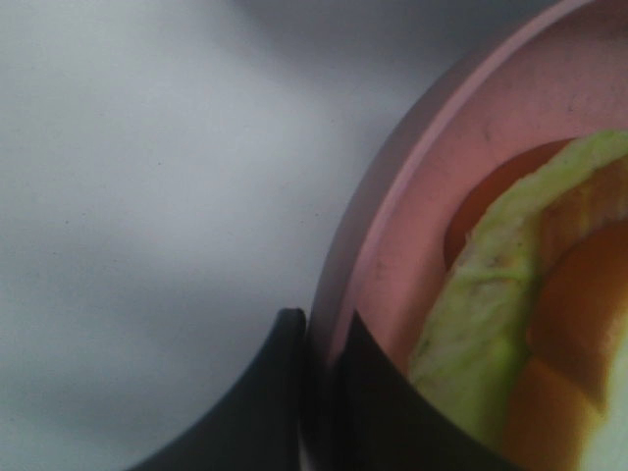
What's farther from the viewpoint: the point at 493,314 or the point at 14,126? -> The point at 14,126
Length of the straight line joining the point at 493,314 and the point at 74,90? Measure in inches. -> 7.7 inches
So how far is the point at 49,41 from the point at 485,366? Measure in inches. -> 8.4 inches
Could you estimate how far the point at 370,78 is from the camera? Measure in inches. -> 10.4 inches
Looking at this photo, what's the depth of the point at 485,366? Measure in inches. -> 4.7 inches
